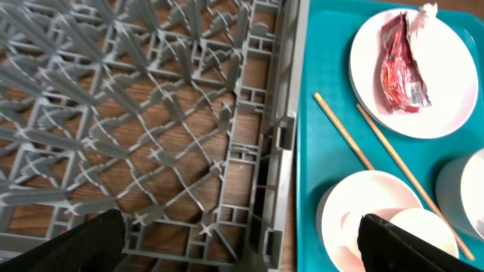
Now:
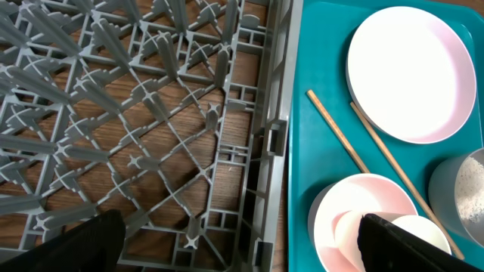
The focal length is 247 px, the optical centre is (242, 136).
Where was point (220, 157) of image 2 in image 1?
[231, 155]
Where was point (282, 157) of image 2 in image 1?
[290, 152]
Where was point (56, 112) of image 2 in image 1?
[81, 113]
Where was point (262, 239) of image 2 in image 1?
[271, 228]
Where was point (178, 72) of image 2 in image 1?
[192, 76]
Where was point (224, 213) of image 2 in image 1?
[235, 208]
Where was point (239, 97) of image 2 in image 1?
[249, 100]
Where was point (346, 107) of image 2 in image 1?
[352, 109]
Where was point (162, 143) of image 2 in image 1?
[177, 143]
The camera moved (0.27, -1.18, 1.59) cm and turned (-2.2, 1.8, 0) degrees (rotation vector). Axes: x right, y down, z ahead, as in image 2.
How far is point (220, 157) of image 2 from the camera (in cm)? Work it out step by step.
Same point in image 1: (231, 155)
Lens distortion: small
Corrected for the turn = (231, 155) rotated by (2.2, -1.8, 0) degrees = (223, 146)
Disparity in y = 146 - 157 = -11 px
Pixels from centre = 146 - 136 = 10 px
Depth = (focal length · move down - pixels from centre · move ahead) / disparity = (247 · (-1.18) - 10 · 1.59) / (-11) = (-291.46 - 15.9) / (-11) = -307.36 / (-11) = 27.9 cm
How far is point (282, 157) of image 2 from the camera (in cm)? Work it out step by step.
Same point in image 1: (290, 152)
Lens distortion: small
Corrected for the turn = (290, 152) rotated by (2.2, -1.8, 0) degrees = (282, 142)
Disparity in y = 142 - 157 = -15 px
Pixels from centre = 142 - 136 = 6 px
Depth = (focal length · move down - pixels from centre · move ahead) / disparity = (247 · (-1.18) - 6 · 1.59) / (-15) = (-291.46 - 9.54) / (-15) = -301 / (-15) = 20.1 cm
